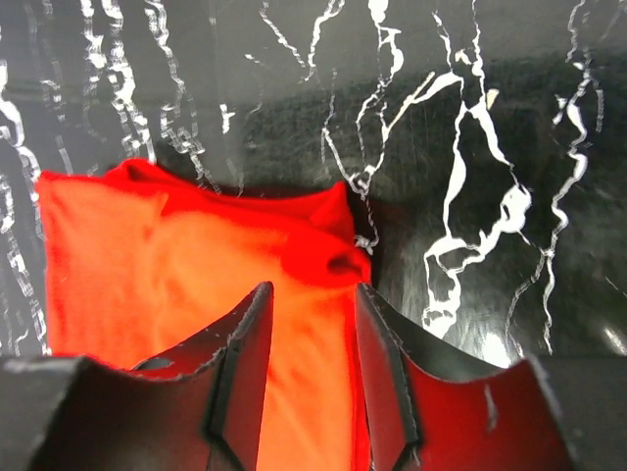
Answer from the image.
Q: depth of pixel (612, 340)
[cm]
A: 16.6 centimetres.
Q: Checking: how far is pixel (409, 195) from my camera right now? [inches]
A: 7.4 inches.
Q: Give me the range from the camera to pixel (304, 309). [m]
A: 0.192 metres.
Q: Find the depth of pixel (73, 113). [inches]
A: 10.8 inches.
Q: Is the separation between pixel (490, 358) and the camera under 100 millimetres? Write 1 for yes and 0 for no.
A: 0
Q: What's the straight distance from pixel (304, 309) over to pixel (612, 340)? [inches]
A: 5.5 inches.
